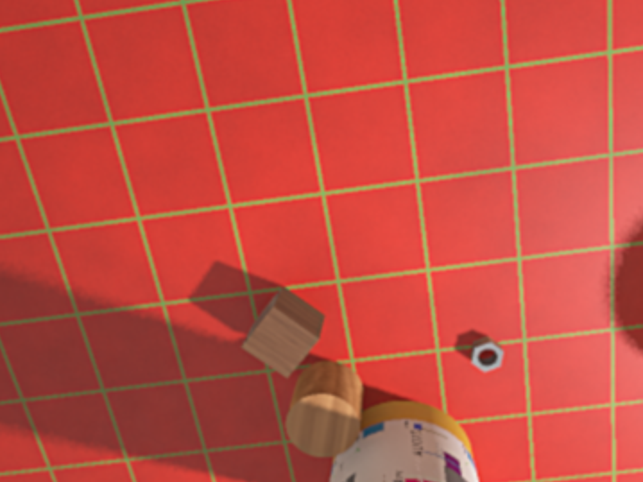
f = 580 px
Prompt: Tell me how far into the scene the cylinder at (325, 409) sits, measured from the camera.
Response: 0.240 m

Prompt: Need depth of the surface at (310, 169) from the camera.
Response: 0.239 m

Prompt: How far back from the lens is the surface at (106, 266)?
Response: 0.262 m

